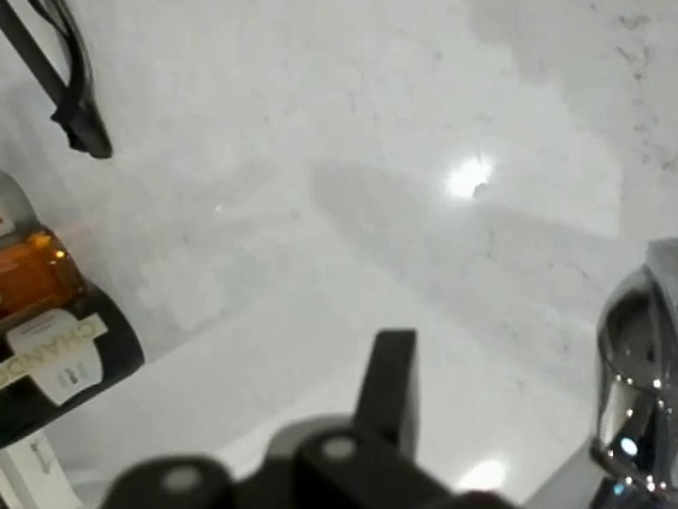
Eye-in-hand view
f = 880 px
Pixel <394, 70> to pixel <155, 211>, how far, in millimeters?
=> 335 millimeters
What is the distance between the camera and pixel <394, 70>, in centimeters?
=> 34.8 centimeters
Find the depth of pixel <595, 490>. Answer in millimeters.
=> 205 millimeters
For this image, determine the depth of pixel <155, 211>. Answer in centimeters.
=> 64.6 centimeters
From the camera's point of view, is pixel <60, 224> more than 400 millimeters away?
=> yep
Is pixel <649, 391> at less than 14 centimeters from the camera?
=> nope
